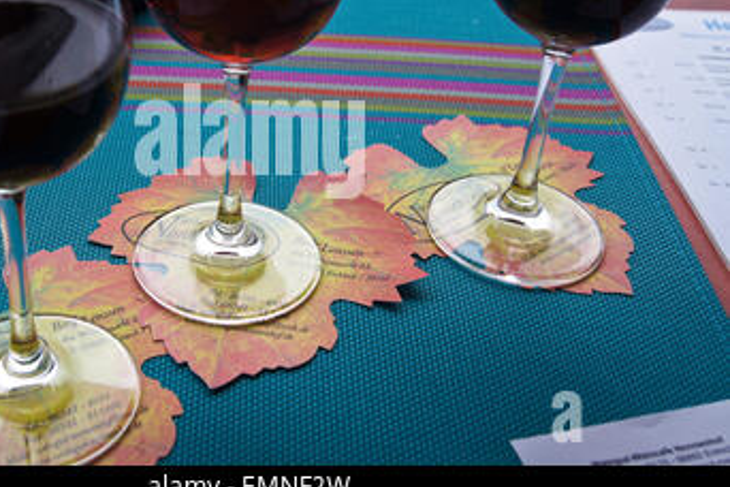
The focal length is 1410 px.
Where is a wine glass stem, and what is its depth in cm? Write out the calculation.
Location: (18, 287)
Edges: (9, 191), (26, 374)
Span in the image = √((26 - 9)² + (374 - 191)²) = 184 px
Actual span ≈ 5.8 cm
Distance from the camera = focal length · actual span / span in the image = 1410 · 5.8 / 184 = 44.4 cm
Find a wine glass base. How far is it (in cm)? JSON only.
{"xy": [35, 411], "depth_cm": 44.7}
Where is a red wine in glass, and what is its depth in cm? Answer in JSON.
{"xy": [1, 82], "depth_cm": 38.1}
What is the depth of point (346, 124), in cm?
57.2
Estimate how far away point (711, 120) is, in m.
0.576
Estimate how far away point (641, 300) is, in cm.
49.4
